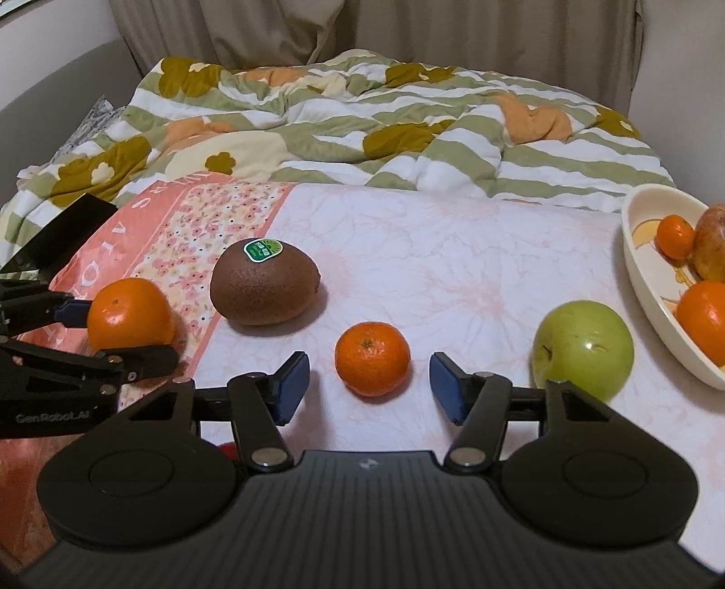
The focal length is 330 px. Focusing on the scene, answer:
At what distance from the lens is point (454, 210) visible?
24.4 cm

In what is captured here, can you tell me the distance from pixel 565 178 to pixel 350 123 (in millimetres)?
471

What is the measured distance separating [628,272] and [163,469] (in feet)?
0.83

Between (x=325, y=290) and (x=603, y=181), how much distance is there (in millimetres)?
658

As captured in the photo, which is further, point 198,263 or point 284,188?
point 284,188

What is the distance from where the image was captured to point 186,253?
238 millimetres

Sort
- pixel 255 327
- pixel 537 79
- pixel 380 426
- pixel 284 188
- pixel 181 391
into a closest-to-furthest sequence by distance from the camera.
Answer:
pixel 181 391
pixel 380 426
pixel 255 327
pixel 284 188
pixel 537 79

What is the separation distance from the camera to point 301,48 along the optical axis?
1067 mm

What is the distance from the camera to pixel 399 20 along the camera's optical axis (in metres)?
0.99

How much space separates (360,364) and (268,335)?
67 millimetres

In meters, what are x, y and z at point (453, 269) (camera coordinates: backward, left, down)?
(-0.209, -0.055, -0.006)

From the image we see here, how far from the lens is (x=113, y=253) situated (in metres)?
0.24

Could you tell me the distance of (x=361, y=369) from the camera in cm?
14.9

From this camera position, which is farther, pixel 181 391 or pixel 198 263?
pixel 198 263

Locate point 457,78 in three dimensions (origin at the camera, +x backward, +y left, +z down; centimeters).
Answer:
(-87.4, -27.6, -61.1)

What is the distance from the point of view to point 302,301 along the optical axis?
182 mm

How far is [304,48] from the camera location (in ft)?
3.51

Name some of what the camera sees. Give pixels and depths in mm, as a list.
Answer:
- cream bowl (643, 280): 152 mm
- small mandarin (372, 358): 149 mm
- green apple (582, 353): 122 mm
- brown kiwi (264, 289): 171 mm
- crumpled green-striped quilt (363, 118): 703 mm
